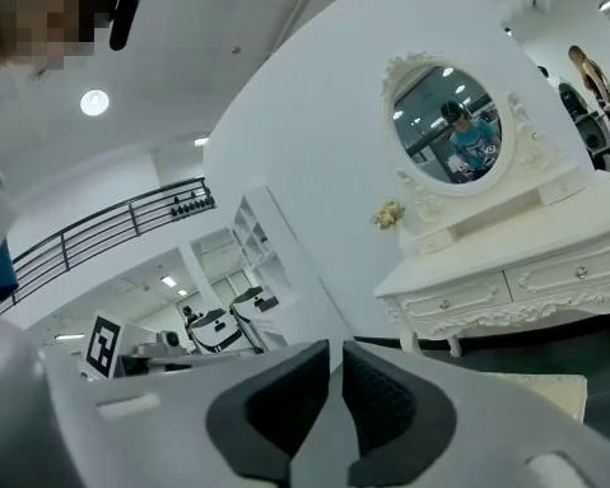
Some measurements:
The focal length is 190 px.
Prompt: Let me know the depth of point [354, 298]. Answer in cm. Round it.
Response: 153 centimetres.

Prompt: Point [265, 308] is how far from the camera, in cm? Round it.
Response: 218 centimetres.

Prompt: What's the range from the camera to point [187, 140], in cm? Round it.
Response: 425 centimetres.

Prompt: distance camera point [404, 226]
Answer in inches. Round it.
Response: 35 inches.

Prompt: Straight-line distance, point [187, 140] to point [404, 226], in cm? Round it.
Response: 542 centimetres.

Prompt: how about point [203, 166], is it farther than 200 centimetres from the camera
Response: Yep.

